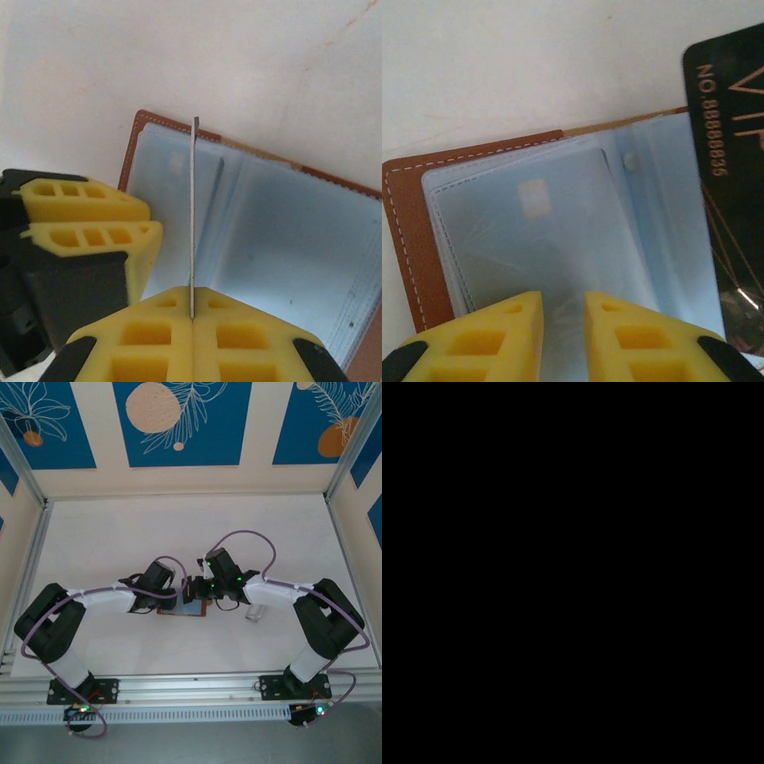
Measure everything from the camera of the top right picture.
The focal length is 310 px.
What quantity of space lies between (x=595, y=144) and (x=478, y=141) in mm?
40

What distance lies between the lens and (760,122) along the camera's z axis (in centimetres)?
6.4

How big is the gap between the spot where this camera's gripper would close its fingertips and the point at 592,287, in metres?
0.016

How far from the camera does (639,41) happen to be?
116 mm

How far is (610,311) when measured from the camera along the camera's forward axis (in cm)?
7.6

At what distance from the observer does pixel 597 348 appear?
0.064 metres

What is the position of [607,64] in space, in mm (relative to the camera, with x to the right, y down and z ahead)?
(12, -45, 112)

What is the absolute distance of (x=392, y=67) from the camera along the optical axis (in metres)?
0.092

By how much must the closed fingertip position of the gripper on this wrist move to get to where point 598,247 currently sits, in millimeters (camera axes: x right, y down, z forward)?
(12, -16, 13)

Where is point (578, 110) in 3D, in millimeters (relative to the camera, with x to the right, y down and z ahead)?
(2, -28, 109)

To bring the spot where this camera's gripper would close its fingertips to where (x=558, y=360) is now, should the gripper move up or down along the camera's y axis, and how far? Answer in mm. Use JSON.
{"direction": "down", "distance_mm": 22}

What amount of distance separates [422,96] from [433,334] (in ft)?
0.226

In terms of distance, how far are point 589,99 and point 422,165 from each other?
6.0 centimetres

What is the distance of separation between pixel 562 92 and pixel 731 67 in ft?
0.188

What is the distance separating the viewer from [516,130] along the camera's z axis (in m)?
0.103

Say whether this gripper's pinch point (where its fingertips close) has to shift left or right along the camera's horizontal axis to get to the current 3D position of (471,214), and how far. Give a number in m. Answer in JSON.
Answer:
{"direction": "left", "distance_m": 0.028}

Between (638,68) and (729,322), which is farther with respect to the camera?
(638,68)

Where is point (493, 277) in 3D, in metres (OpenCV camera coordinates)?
(-0.025, 0.027, 0.096)

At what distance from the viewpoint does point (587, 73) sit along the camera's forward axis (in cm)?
11.0

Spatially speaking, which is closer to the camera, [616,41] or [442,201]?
[442,201]

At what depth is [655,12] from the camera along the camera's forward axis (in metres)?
0.118

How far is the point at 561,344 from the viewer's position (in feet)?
0.342

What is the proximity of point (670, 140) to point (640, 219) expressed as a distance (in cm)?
3.1

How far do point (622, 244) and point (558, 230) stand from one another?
2.4cm
